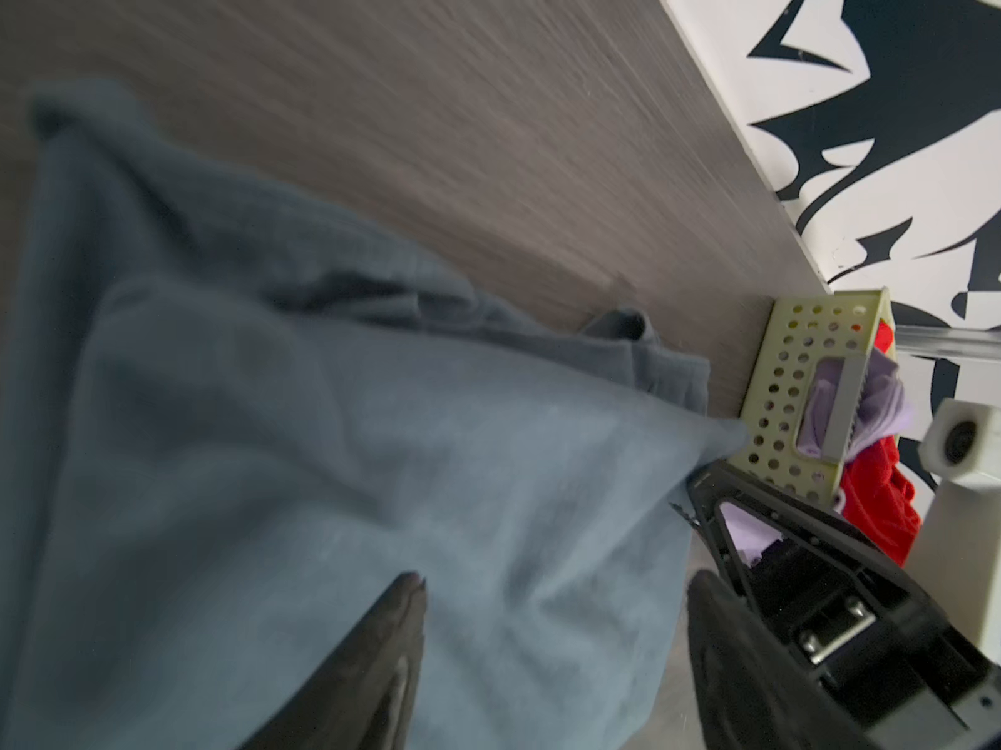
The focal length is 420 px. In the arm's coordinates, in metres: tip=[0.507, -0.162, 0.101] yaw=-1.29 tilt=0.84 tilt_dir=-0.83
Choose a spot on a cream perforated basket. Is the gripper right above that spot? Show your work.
Cream perforated basket: pixel (814, 326)
Going straight down, the gripper lands at: (387, 491)
Error right in the picture ≈ 0.364 m
Error up in the picture ≈ 0.044 m
Picture right, in the arm's axes = (cos(yaw), sin(yaw)) = (cos(-1.29), sin(-1.29)) = (0.277, -0.961)
Picture up, in the arm's axes = (-sin(yaw), cos(yaw)) = (0.961, 0.277)
Move = error right × picture right + error up × picture up = 0.364 × (0.277, -0.961) + 0.044 × (0.961, 0.277) = (0.143, -0.338) m
Target = tip + move = (0.507, -0.162) + (0.143, -0.338) = (0.650, -0.500) m
Distance to move = √(0.143² + (-0.338)²) = 0.367 m
Lined up (within 0.02 m)? 0.367 ≥ 0.02, so no
